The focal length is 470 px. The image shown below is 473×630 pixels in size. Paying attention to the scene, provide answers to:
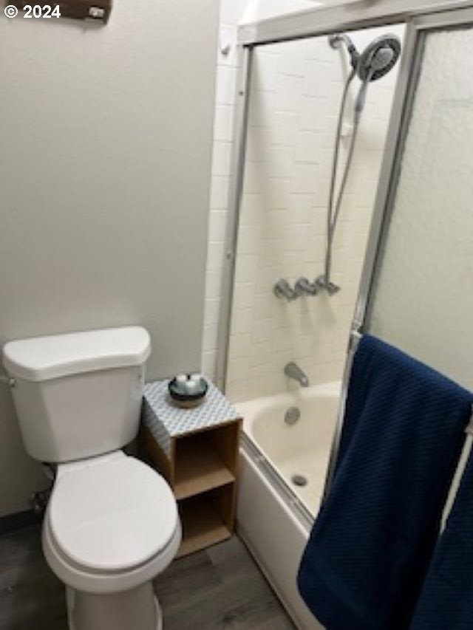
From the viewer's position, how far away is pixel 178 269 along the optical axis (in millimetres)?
1661

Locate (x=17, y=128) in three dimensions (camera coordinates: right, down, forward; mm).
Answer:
(-602, -514, 1282)

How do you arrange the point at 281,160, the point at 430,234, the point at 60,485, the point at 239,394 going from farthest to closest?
1. the point at 239,394
2. the point at 281,160
3. the point at 60,485
4. the point at 430,234

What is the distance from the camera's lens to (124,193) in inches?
58.0

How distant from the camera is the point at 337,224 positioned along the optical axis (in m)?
1.93

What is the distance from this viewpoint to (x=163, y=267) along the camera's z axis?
1630 millimetres

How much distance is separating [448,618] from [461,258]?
26.9 inches

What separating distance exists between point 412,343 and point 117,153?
3.32 ft

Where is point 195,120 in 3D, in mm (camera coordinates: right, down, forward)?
(-131, -621, 1490)

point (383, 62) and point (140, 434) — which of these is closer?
point (383, 62)

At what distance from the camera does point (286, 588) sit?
4.95ft

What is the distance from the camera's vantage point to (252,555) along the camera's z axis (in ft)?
5.65

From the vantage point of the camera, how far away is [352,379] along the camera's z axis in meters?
1.08

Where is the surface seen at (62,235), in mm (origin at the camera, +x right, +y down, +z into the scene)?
(-538, -244, 1441)

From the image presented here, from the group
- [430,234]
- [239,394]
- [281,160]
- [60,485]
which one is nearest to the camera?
[430,234]

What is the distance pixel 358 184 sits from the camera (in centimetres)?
188

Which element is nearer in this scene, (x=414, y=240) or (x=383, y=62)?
(x=414, y=240)

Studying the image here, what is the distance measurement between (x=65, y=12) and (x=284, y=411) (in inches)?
63.7

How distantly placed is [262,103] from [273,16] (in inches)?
10.0

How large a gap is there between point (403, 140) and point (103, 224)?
920 mm

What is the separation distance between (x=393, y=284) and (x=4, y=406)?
50.4 inches

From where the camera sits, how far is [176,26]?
136cm

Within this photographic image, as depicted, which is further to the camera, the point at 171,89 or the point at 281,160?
the point at 281,160
